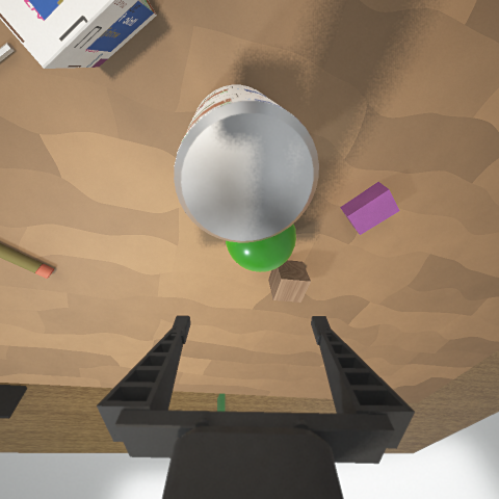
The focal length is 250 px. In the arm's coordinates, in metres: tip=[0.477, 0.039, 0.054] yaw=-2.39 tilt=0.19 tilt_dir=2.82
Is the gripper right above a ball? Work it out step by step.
Ball: at (264, 252)
Spot straight below the gripper: (241, 246)
Gap right in the picture ≈ 0.019 m
Gap up in the picture ≈ -0.003 m
Picture right, in the arm's axes = (cos(yaw), sin(yaw)) = (cos(-2.39), sin(-2.39)) = (-0.731, -0.683)
Picture up, in the arm's axes = (-sin(yaw), cos(yaw)) = (0.683, -0.731)
Move = gap right * picture right + gap up * picture up = 0.019 * (-0.731, -0.683) + (-0.003) * (0.683, -0.731) = (-0.016, -0.011) m
New position = tip + move = (0.477, 0.039) + (-0.016, -0.011) = (0.461, 0.028) m
Length of the move = sqrt((-0.016)^2 + (-0.011)^2) = 0.019 m
Lined up (within 0.02 m)? 0.019 < 0.02, so yes
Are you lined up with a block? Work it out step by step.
Block: at (289, 282)
Spot straight below the gripper: (241, 246)
Gap right in the picture ≈ 0.053 m
Gap up in the picture ≈ -0.072 m
Picture right, in the arm's axes = (cos(yaw), sin(yaw)) = (cos(-2.39), sin(-2.39)) = (-0.731, -0.683)
Picture up, in the arm's axes = (-sin(yaw), cos(yaw)) = (0.683, -0.731)
Move = gap right * picture right + gap up * picture up = 0.053 * (-0.731, -0.683) + (-0.072) * (0.683, -0.731) = (-0.088, 0.016) m
New position = tip + move = (0.477, 0.039) + (-0.088, 0.016) = (0.389, 0.055) m
Length of the move = sqrt((-0.088)^2 + 0.016^2) = 0.089 m
Lined up (within 0.02 m)? 0.089 >= 0.02, so no
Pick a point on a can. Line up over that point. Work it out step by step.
Can: at (244, 166)
Spot straight below the gripper: (241, 246)
Gap right in the picture ≈ 0.000 m
Gap up in the picture ≈ 0.083 m
Picture right, in the arm's axes = (cos(yaw), sin(yaw)) = (cos(-2.39), sin(-2.39)) = (-0.731, -0.683)
Picture up, in the arm's axes = (-sin(yaw), cos(yaw)) = (0.683, -0.731)
Move = gap right * picture right + gap up * picture up = 0.000 * (-0.731, -0.683) + 0.083 * (0.683, -0.731) = (0.057, -0.061) m
New position = tip + move = (0.477, 0.039) + (0.057, -0.061) = (0.534, -0.022) m
Length of the move = sqrt(0.057^2 + (-0.061)^2) = 0.083 m
Already lined up (within 0.02 m)? 0.083 >= 0.02, so no
